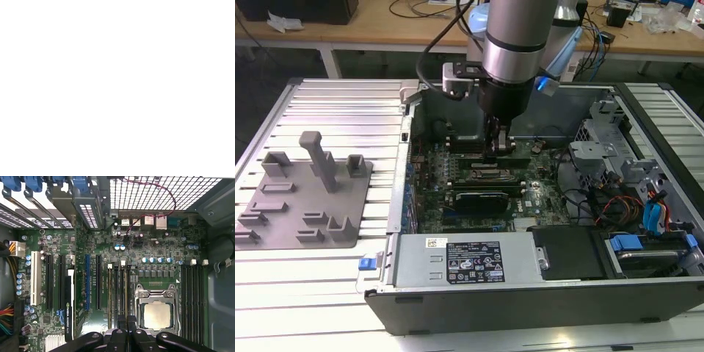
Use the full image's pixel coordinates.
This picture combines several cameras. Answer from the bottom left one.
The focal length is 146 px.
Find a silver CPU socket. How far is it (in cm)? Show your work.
Position in the image: (158, 315)
Endpoints: (134, 310), (178, 309)
Size in the image = sqrt((178 - 134)**2 + (310 - 309)**2) = 44 px
Physical size ~ 7.4 cm
Distance = focal length * physical size / size in the image = 146 * 7.4 / 44 = 24.6 cm
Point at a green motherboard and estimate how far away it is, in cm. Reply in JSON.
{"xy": [154, 251], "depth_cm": 24.9}
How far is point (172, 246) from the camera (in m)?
0.250
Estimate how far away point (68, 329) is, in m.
0.173
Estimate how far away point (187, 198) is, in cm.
17.8
